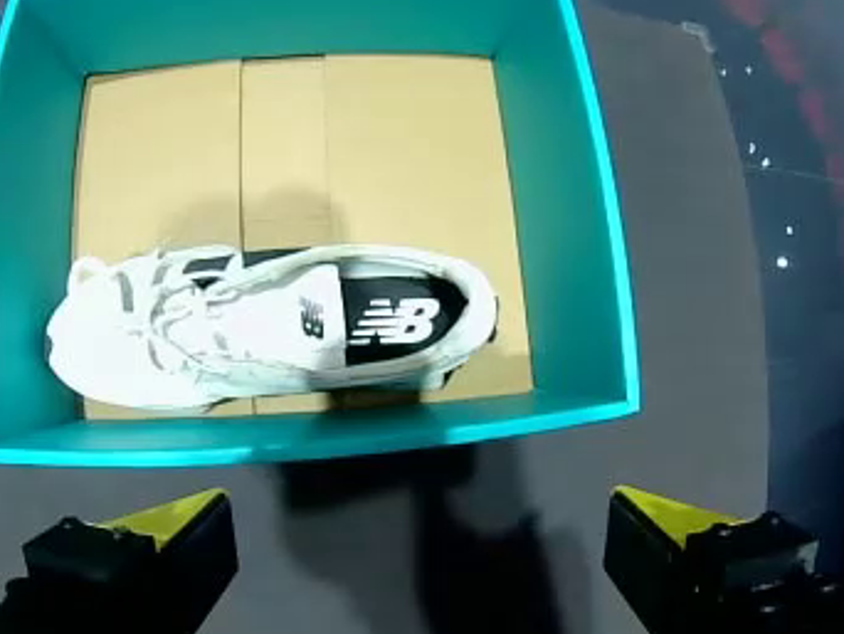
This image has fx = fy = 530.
Prompt: From the point of view of a person staring straight into this camera, is the shoe at (188, 329) toward their left or right?
Response: Right.

Prompt: To keep the shoe at (188, 329) in the shot while discarding one half, right or left, which half goes?
Response: Right.

